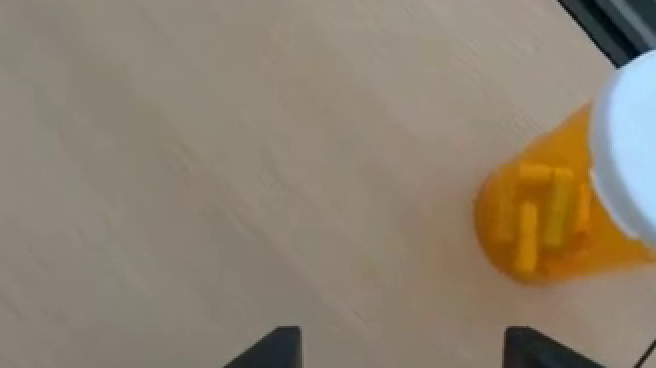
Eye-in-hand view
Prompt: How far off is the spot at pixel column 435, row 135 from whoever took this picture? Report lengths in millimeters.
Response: 193

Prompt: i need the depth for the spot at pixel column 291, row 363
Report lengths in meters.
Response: 0.088

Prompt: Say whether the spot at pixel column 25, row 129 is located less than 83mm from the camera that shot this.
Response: No.

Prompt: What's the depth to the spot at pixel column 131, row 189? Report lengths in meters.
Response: 0.168

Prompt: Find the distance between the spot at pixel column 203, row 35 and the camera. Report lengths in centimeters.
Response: 18.4

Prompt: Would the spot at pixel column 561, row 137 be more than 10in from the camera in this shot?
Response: No.

